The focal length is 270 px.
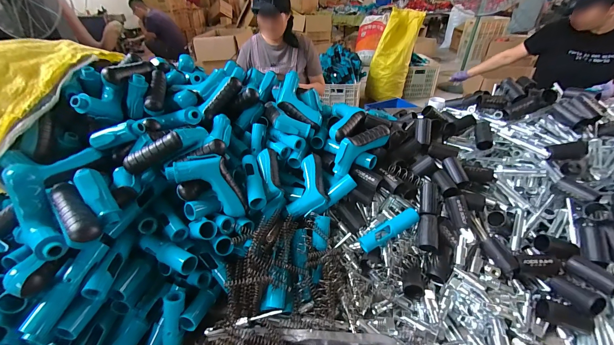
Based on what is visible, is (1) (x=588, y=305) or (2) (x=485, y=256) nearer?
(1) (x=588, y=305)

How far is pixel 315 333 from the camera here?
42.8 centimetres

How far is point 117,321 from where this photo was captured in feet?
1.412

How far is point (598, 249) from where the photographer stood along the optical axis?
463 mm

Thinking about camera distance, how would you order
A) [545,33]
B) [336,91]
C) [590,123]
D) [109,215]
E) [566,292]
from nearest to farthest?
[109,215]
[566,292]
[590,123]
[545,33]
[336,91]

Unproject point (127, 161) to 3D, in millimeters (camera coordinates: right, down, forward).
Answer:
(-286, -18, 433)

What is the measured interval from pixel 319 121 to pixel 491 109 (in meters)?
0.457

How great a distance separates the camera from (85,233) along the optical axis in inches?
13.52

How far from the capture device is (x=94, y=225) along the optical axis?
0.353 metres

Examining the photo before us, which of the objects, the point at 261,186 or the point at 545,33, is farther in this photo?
the point at 545,33

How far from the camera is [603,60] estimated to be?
4.087 feet

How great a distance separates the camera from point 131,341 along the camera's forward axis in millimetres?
411

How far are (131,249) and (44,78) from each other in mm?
335

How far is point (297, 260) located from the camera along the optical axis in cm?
47.9

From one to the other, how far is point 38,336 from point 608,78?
211.9 cm

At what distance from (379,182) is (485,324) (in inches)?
11.16

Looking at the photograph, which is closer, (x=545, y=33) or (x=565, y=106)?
(x=565, y=106)

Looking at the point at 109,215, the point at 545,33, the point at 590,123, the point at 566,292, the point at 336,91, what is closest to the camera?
the point at 109,215

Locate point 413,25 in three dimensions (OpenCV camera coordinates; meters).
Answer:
(0.910, -1.256, 2.322)

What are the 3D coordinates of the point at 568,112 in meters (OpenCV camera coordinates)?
(0.563, -0.130, 0.585)

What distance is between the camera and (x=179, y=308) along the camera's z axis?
409mm

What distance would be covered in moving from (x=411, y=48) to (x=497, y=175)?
2148 millimetres

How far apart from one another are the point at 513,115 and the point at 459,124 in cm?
11.1
